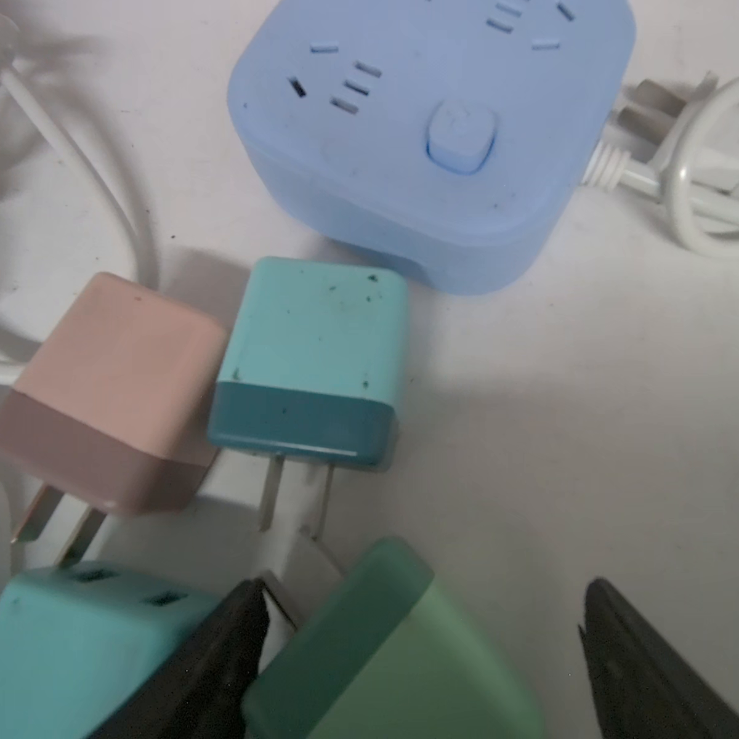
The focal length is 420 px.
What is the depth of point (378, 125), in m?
0.107
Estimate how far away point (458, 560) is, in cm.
10.8
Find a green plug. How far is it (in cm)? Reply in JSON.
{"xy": [392, 653], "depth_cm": 7.9}
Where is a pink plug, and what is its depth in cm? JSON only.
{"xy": [111, 383], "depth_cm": 9.5}
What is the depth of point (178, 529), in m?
0.110
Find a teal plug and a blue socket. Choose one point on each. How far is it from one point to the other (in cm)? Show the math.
Teal plug: pixel (312, 358), depth ≈ 9.5 cm
Blue socket: pixel (431, 128), depth ≈ 10.4 cm
Offset in the image plane ≈ 6.1 cm
Depth offset = 10.4 - 9.5 = 0.9 cm
Total distance = √(offset in the image plane² + depth offset²) = √(6.1² + 0.9²) = 6.2 cm
